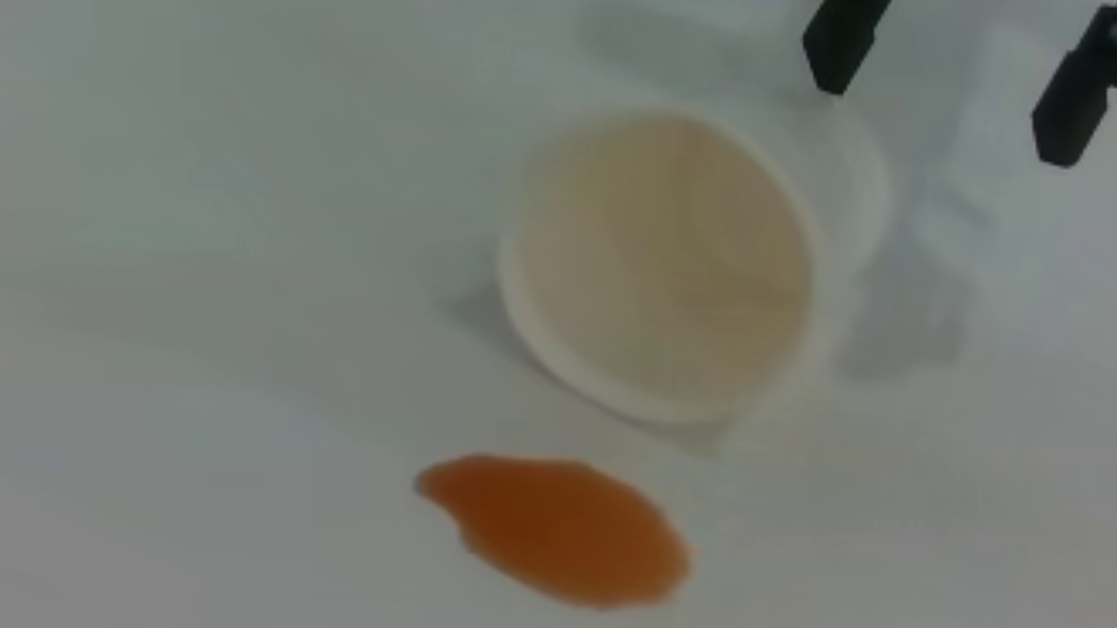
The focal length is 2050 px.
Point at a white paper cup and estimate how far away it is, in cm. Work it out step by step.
Location: (683, 251)
Endpoints: (687, 114), (706, 421)
Apparent size = √((706 - 687)² + (421 - 114)²) = 308 px
True size ≈ 6.8 cm
Distance = focal length × true size / apparent size = 2050 × 6.8 / 308 = 45.3 cm
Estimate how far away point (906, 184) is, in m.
0.57
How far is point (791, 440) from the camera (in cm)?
44.8
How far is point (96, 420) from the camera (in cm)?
40.3
